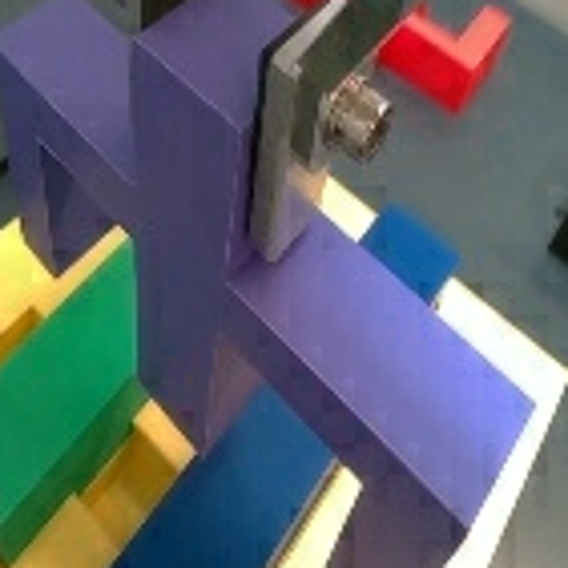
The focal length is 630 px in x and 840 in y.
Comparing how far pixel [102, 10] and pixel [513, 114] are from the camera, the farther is pixel [513, 114].
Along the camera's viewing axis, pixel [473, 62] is 46.1 centimeters out.
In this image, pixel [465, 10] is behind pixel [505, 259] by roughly 13.8 centimeters.
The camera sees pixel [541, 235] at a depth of 43.4 centimeters.
